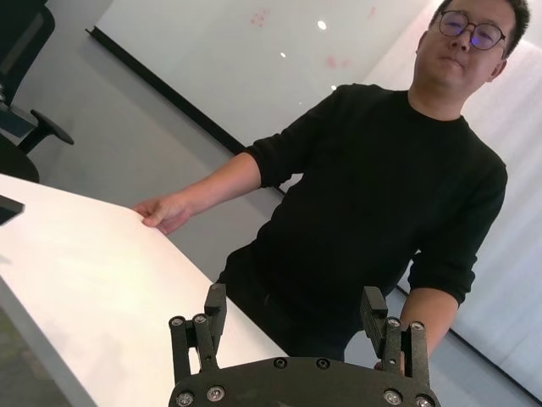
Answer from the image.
**Depth order question: does the black office chair at pixel x=21, y=76 come after point x=274, y=155 going away from the camera?**
Yes

**Say the depth of point x=502, y=83. [metres] Reply in plain English.**
The depth is 1.20 m.

**What's the camera's distance to point x=61, y=333, in metres? Reply in plain English.**
0.27 m.

